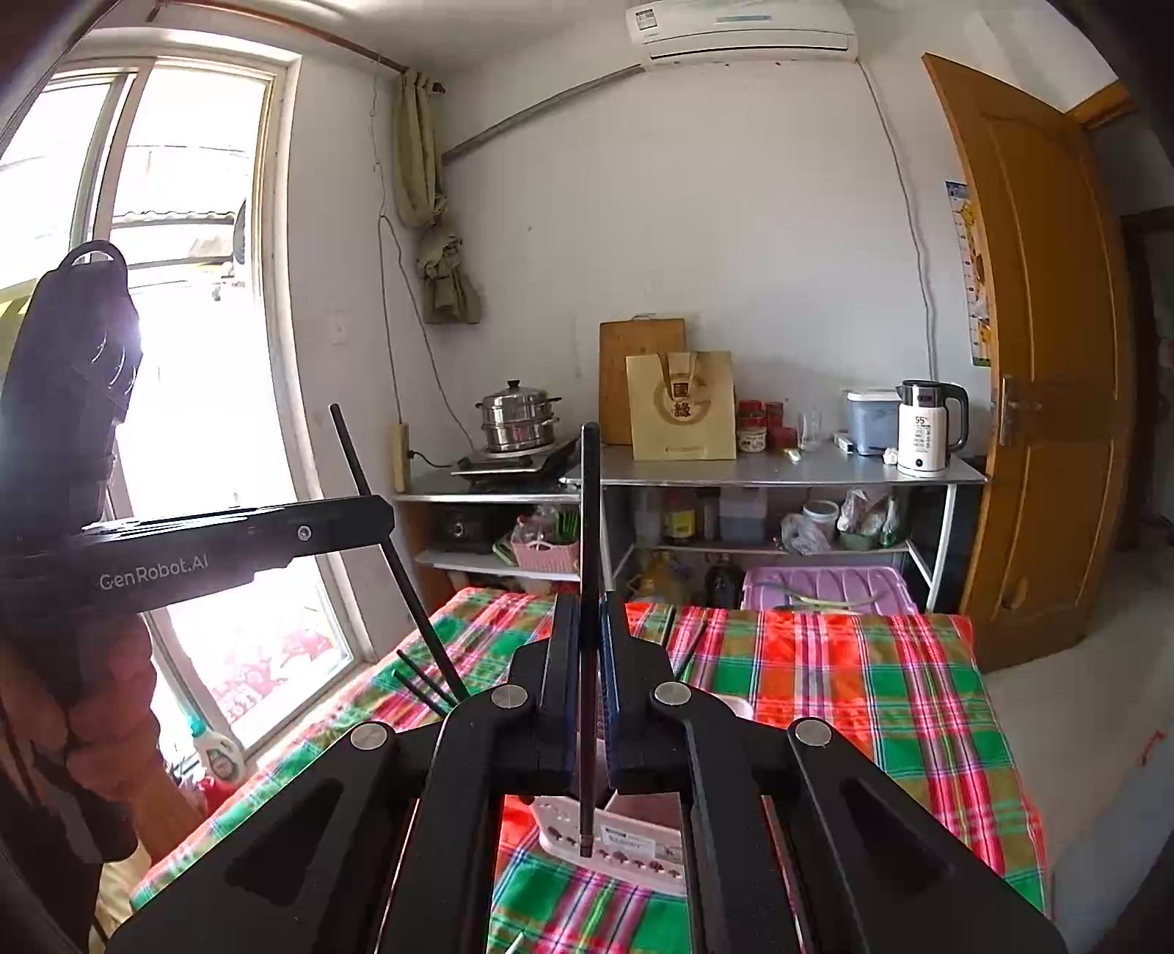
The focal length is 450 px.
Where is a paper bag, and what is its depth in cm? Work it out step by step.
Position in the image: (679, 392)
Endpoints: (629, 409), (734, 404)
Size in the image = sqrt((734 - 629)^2 + (409 - 404)^2) = 105 px
Real size ≈ 30.9 cm
Distance from the camera = focal length * real size / size in the image = 450 * 30.9 / 105 = 132.4 cm
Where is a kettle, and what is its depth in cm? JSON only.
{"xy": [923, 419], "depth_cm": 87.6}
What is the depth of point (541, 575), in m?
1.386
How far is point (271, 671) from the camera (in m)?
1.463
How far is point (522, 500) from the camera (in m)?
1.290
